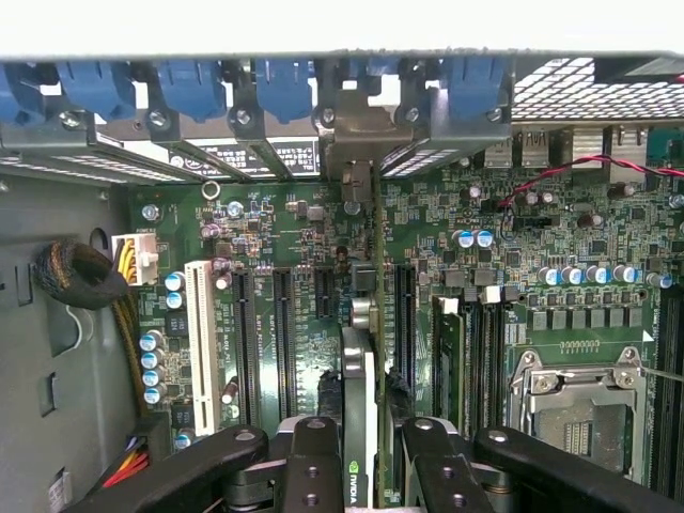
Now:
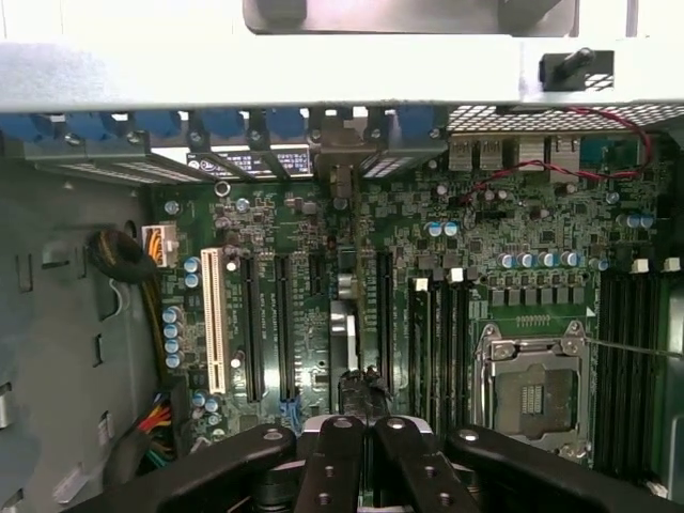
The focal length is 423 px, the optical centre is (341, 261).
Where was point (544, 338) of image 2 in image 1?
[593, 367]
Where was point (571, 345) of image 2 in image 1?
[625, 376]
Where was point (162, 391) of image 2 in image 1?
[138, 435]
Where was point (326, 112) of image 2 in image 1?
[343, 84]
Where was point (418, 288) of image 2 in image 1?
[446, 310]
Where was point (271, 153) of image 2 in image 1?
[268, 145]
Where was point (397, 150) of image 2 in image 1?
[441, 138]
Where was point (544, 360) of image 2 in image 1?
[593, 394]
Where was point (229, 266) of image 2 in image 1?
[218, 283]
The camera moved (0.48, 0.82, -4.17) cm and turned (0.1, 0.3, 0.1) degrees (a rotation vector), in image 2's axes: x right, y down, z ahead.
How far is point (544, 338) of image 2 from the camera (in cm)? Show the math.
Same point in image 1: (593, 367)
Lens distortion: small
Without the rotation = (593, 367) rotated by (-0.1, -0.3, -0.1) degrees = (590, 367)
Disparity in x = 590 - 544 = 46 px
Pixels from centre = 590 - 341 = 249 px
Depth = (focal length · move right - pixels from centre · move ahead) / disparity = (423 · 0.48 - 249 · (-4.17)) / 46 = (203.04 - (-1038.33)) / 46 = 1241.37 / 46 = 27.0 cm
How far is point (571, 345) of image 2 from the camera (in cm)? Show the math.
Same point in image 1: (625, 376)
Lens distortion: small
Without the rotation = (625, 376) rotated by (-0.1, -0.3, -0.1) degrees = (622, 376)
Disparity in x = 622 - 571 = 51 px
Pixels from centre = 622 - 341 = 281 px
Depth = (focal length · move right - pixels from centre · move ahead) / disparity = (423 · 0.48 - 281 · (-4.17)) / 51 = (203.04 - (-1171.77)) / 51 = 1374.81 / 51 = 27.0 cm
